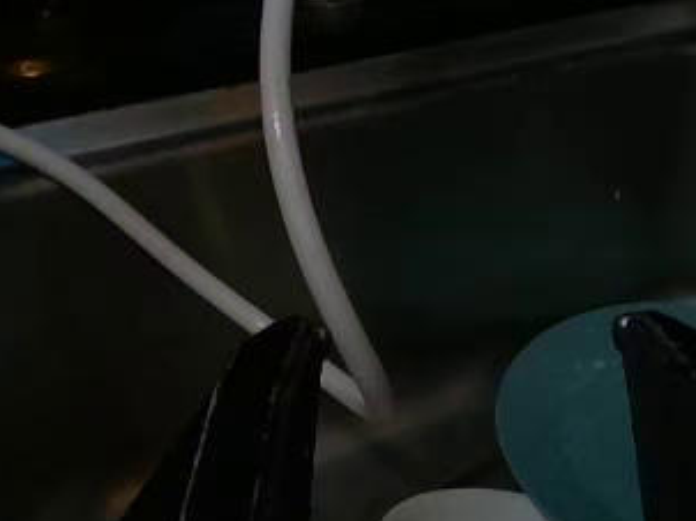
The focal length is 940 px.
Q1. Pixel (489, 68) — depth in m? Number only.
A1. 0.472

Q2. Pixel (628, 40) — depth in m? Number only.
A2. 0.498

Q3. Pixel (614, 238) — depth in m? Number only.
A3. 0.533

